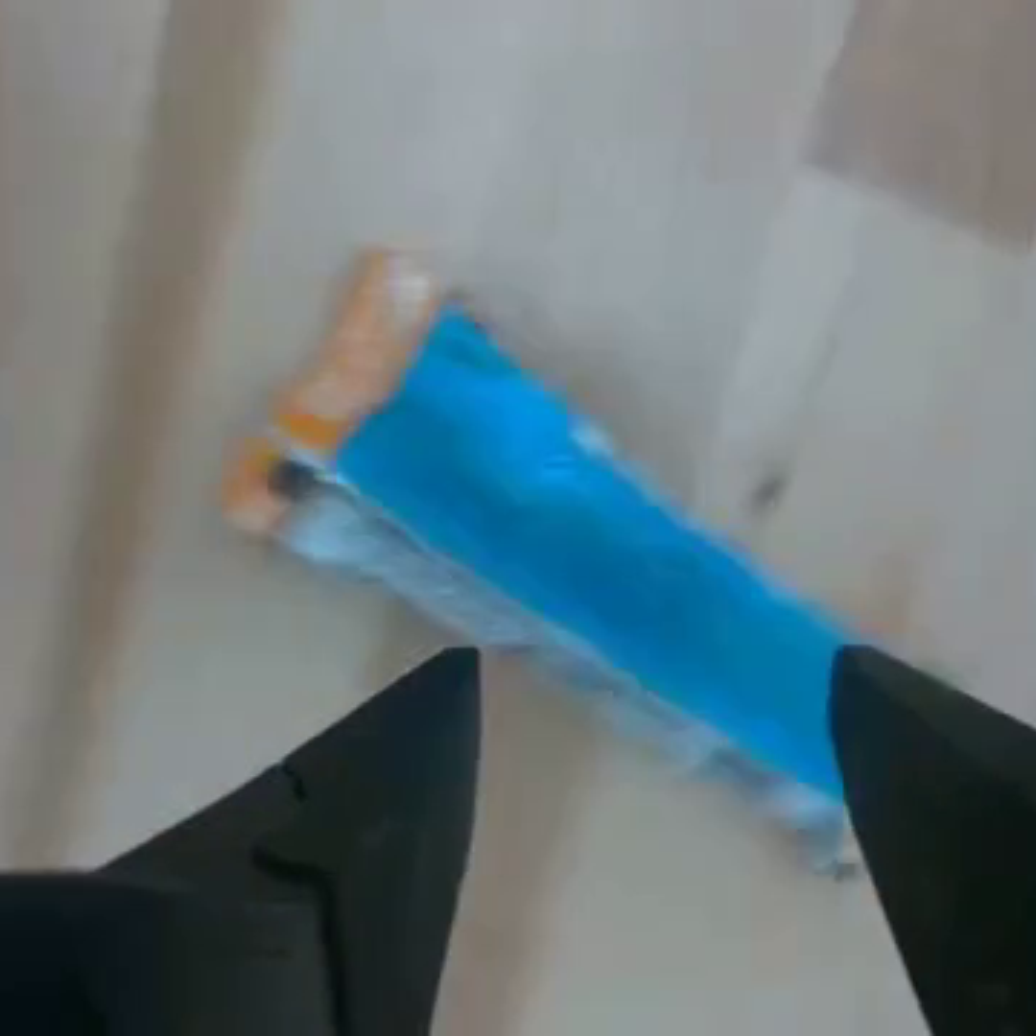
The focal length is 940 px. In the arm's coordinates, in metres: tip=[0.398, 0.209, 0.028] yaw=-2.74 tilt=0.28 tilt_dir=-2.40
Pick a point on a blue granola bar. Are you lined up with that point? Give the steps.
Blue granola bar: at (553, 562)
Spot straight below the gripper: (605, 613)
Error right in the image ≈ -0.007 m
Error up in the image ≈ 0.009 m
Image right, in the arm's axes = (cos(yaw), sin(yaw)) = (cos(-2.74), sin(-2.74)) = (-0.920, -0.391)
Image up, in the arm's axes = (-sin(yaw), cos(yaw)) = (0.391, -0.920)
Move = error right · image right + error up · image up = -0.007 · (-0.920, -0.391) + 0.009 · (0.391, -0.920) = (0.010, -0.006) m
New position = tip + move = (0.398, 0.209) + (0.010, -0.006) = (0.408, 0.203) m
Distance to move = √(0.010² + (-0.006)²) = 0.012 m
Lined up (within 0.02 m)? 0.012 < 0.02, so yes
